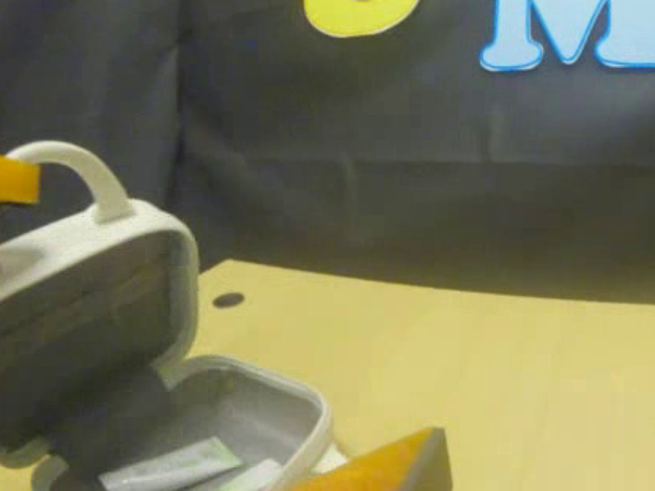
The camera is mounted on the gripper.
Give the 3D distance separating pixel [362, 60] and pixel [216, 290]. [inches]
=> approx. 21.2 inches
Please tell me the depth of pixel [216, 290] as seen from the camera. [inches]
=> approx. 34.7 inches
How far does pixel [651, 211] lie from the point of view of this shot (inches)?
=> approx. 25.7 inches
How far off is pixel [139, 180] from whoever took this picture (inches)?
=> approx. 50.5 inches
